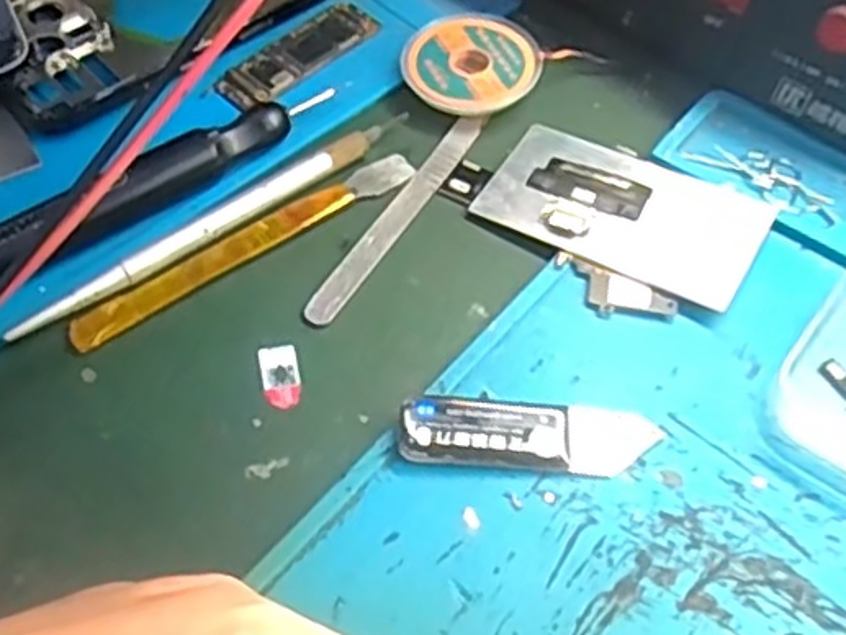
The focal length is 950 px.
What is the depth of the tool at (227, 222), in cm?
29.4
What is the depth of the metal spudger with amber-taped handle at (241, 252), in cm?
29.2
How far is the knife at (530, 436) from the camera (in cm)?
25.1
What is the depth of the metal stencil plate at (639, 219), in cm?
29.1
